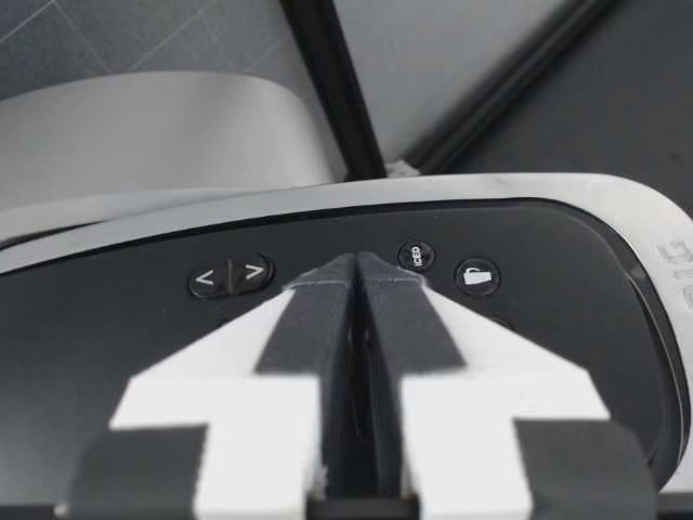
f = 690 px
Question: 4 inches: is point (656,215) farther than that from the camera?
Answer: yes

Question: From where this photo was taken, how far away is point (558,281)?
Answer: 144 millimeters

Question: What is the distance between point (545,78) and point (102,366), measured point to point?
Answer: 439 millimeters

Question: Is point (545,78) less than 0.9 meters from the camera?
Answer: yes

